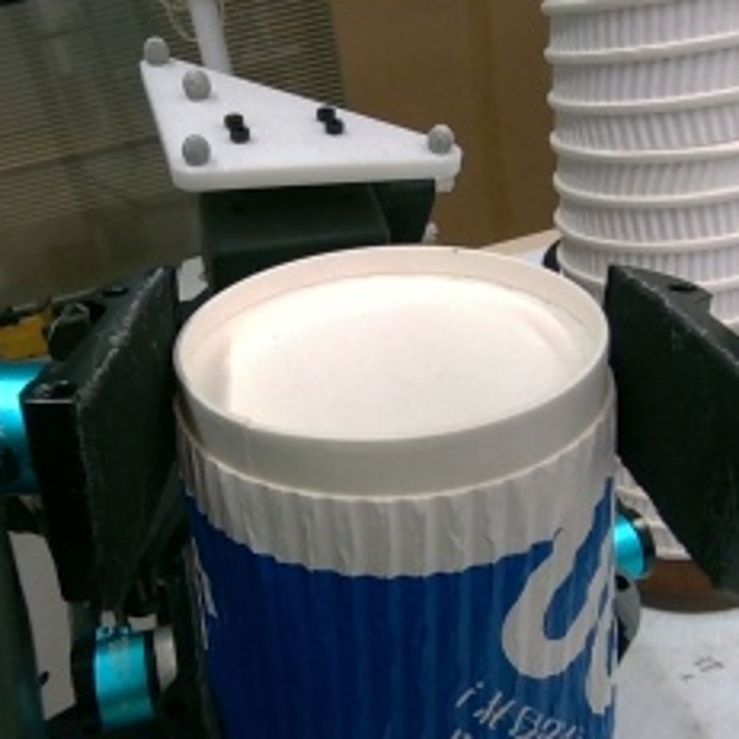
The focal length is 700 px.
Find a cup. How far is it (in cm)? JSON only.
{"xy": [395, 452], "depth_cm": 7.5}
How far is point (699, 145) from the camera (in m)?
0.203
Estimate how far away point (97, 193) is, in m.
2.625
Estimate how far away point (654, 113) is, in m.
0.203
